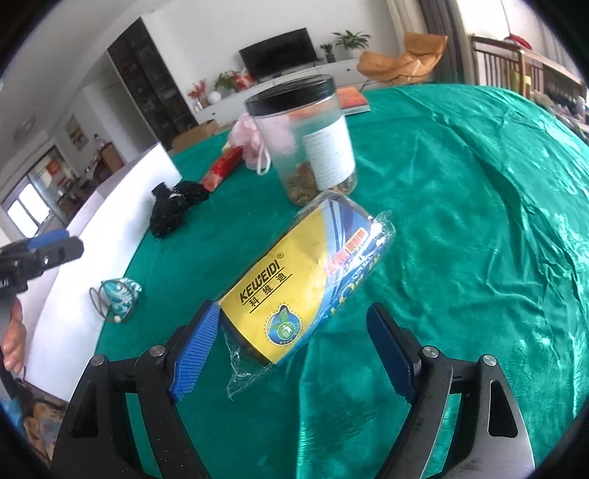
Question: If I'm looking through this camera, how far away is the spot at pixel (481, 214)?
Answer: around 152mm

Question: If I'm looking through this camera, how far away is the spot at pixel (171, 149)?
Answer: around 2995mm

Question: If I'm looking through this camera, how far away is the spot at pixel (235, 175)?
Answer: around 348mm

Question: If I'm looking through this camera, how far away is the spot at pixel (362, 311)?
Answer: around 145mm

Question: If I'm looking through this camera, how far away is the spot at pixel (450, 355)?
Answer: around 102mm

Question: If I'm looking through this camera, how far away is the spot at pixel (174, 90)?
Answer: around 2327mm

